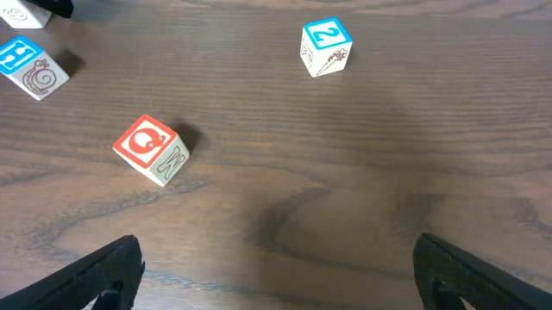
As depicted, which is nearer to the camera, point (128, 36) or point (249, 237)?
point (249, 237)

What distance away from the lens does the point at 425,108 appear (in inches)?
8.59

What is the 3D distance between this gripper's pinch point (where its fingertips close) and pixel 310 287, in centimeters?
8.5

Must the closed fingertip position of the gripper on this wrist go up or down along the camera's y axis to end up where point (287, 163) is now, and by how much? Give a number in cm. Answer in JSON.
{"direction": "up", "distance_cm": 2.8}

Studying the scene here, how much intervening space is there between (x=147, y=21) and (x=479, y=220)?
313mm

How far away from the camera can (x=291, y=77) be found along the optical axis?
232mm

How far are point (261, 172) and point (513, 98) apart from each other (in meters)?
0.210

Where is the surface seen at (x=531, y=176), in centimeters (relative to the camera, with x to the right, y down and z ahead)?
(18.0, 1.6, 19.4)

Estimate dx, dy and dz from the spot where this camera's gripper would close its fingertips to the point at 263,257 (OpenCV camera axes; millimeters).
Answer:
(-6, 29, 77)

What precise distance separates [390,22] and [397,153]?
0.138 metres

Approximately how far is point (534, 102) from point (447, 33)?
0.300ft

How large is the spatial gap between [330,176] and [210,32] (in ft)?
0.565

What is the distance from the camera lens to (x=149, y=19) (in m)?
0.263

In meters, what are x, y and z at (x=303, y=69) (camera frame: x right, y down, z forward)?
(0.025, -0.071, 0.236)

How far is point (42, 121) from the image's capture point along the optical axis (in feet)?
0.702

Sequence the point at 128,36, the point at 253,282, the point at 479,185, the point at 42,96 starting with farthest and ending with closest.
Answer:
the point at 128,36 > the point at 42,96 > the point at 479,185 > the point at 253,282

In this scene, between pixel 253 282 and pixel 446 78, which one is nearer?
pixel 253 282

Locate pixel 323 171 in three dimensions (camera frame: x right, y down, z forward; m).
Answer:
(0.035, 0.013, 0.196)

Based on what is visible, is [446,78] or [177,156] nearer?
[177,156]

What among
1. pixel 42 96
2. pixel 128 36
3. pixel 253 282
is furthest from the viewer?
pixel 128 36

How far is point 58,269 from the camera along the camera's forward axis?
0.169 m

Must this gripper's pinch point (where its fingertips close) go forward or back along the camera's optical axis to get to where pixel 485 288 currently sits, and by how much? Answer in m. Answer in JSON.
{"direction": "back", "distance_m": 0.033}

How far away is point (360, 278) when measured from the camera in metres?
0.166

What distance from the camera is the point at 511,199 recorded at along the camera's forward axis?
186 mm

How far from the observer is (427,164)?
198 millimetres

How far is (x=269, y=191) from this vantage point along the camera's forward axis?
190mm

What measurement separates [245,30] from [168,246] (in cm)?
19.4
